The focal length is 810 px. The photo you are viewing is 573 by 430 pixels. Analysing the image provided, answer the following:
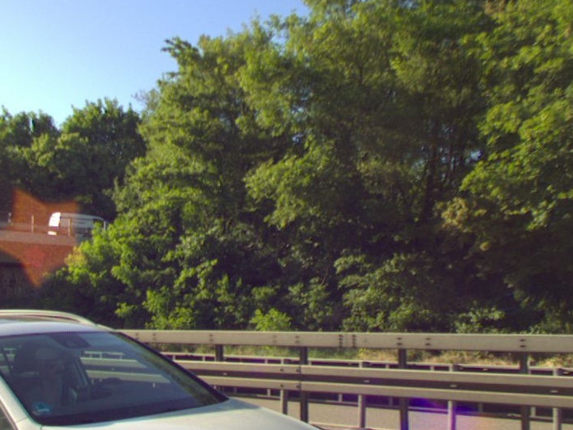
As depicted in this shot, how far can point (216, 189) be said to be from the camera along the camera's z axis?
115ft

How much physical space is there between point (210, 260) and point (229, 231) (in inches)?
139

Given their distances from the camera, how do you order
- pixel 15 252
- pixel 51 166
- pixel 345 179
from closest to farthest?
pixel 345 179 → pixel 15 252 → pixel 51 166

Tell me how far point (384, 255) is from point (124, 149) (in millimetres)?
39294

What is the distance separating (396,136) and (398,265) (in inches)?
167

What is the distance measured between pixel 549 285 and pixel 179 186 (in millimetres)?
15249

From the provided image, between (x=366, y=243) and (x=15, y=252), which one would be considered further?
(x=15, y=252)

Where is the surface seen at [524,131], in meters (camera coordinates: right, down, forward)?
(6.18, -2.10, 23.38)

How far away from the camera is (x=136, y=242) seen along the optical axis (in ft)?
117

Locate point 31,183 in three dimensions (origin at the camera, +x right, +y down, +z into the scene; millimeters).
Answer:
(-20359, -2575, 62791)

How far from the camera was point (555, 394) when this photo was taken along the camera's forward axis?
8.55 m

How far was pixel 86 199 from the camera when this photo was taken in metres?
65.8

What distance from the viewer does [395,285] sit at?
96.9 ft

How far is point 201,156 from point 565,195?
1563 cm

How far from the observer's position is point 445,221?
2786 cm

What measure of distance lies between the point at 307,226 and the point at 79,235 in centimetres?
1678

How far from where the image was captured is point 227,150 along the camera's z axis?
33.3m

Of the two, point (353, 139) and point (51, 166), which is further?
point (51, 166)

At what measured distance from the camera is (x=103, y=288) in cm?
3535

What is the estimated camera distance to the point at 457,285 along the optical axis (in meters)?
29.8

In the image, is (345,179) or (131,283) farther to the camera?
(131,283)

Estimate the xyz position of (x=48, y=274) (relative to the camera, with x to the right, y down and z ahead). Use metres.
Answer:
(-12.44, 2.94, 40.86)

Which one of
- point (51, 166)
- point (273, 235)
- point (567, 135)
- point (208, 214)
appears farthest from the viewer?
point (51, 166)
